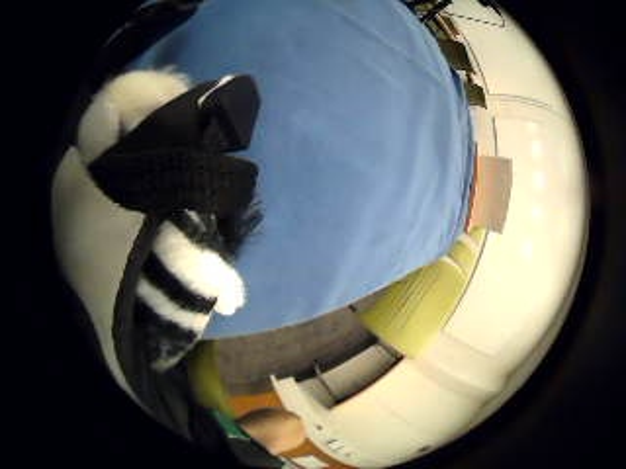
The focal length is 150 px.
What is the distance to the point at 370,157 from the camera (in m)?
0.09

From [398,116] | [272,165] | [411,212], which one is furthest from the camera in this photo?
[411,212]

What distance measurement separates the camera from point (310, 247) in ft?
0.27

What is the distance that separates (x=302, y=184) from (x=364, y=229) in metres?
0.05

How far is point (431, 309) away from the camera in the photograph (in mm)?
495

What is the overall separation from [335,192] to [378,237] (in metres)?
0.05

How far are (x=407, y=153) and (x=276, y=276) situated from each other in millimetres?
136

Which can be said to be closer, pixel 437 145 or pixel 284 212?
pixel 284 212

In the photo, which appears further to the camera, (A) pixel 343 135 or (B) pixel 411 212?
(B) pixel 411 212

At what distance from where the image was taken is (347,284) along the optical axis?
0.11 metres

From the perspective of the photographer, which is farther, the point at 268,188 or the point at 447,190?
the point at 447,190

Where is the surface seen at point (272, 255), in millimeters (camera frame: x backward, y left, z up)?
(-74, 23, -15)

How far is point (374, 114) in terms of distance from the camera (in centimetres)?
7.9

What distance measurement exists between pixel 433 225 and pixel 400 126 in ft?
0.46

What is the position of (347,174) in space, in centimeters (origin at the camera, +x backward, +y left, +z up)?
(-8.1, -1.7, 2.9)

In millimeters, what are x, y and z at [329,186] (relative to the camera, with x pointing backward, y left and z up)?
(-78, -6, 21)

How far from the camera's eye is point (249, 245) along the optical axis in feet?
0.22

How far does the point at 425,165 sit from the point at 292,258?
154mm

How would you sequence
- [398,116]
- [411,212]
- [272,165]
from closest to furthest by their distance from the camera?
[272,165]
[398,116]
[411,212]

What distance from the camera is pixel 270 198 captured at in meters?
0.07

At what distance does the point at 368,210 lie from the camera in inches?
3.79

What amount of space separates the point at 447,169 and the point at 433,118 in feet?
0.25

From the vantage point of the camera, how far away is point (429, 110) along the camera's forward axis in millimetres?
111
